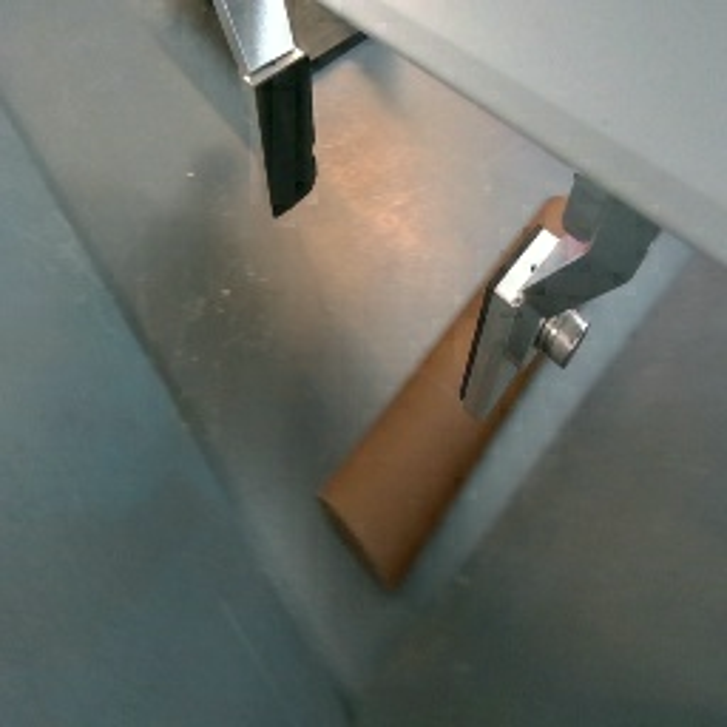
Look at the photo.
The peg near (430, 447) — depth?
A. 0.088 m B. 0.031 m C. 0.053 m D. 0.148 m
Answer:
D.
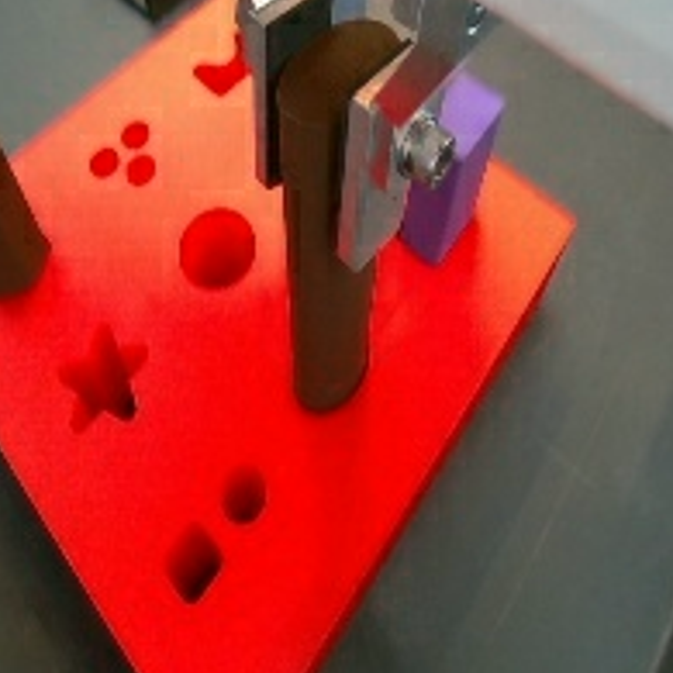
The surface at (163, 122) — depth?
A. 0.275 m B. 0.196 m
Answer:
A.
